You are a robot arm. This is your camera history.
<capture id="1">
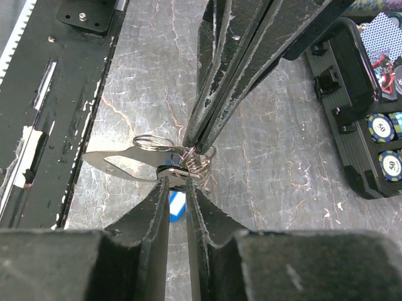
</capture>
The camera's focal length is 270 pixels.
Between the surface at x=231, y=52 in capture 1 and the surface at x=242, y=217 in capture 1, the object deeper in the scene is the surface at x=242, y=217 in capture 1.
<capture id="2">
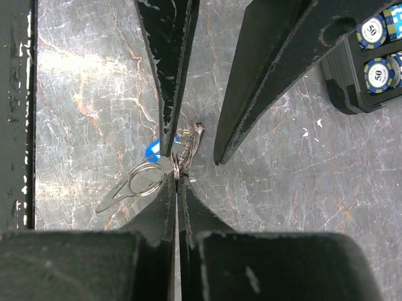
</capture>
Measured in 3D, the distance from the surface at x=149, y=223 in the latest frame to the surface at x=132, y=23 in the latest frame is two hundred eighty-six millimetres.
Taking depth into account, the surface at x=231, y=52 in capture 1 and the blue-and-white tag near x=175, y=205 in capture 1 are two hundred thirty-seven millimetres apart.
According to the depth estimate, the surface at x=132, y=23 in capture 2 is three hundred five millimetres from the camera.
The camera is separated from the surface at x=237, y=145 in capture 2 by one hundred twenty-seven millimetres.
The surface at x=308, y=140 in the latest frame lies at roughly three hundred sixty-eight millimetres from the camera.
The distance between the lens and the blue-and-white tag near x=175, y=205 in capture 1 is three hundred nineteen millimetres.
